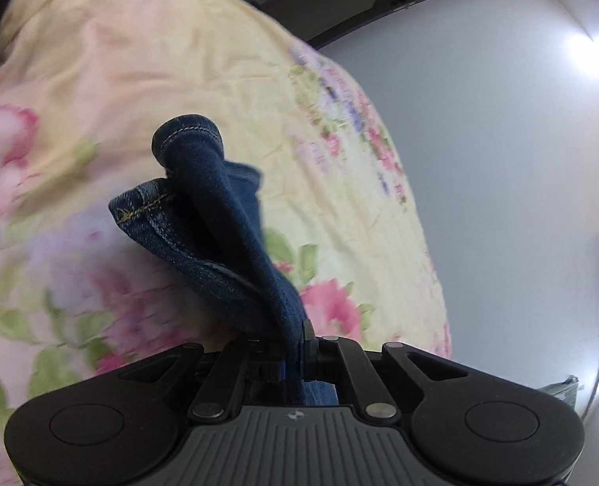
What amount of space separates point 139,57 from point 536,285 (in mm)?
2422

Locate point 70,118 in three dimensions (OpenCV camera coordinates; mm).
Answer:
(-150, -85, 137)

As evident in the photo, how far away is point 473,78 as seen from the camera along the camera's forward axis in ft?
4.976

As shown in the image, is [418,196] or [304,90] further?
[418,196]

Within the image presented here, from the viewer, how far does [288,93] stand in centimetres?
40.4

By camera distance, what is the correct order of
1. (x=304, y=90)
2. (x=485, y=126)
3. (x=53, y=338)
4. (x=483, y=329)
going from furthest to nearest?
(x=483, y=329) > (x=485, y=126) > (x=304, y=90) > (x=53, y=338)

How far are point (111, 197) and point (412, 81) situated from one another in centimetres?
211.0

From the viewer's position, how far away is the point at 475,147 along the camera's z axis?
1649 mm

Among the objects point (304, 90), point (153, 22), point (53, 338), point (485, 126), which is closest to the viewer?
point (53, 338)

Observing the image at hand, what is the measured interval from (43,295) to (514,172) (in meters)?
2.208

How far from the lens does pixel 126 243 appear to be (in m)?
0.168

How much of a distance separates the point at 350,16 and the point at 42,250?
2267mm

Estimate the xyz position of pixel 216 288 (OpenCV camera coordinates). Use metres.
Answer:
(-0.034, 0.018, 0.116)

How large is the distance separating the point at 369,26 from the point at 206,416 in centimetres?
242.8

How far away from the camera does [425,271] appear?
87.5 cm

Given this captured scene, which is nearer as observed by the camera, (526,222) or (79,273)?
(79,273)

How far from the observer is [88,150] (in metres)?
0.152

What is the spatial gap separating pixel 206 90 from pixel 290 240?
18.7 cm

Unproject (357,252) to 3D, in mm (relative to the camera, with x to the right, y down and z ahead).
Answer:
(92, 14, 464)

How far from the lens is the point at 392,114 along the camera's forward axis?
73.03 inches

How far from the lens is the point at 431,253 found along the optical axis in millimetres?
1970

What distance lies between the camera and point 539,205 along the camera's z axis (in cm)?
152.1

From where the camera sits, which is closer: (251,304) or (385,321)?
(251,304)
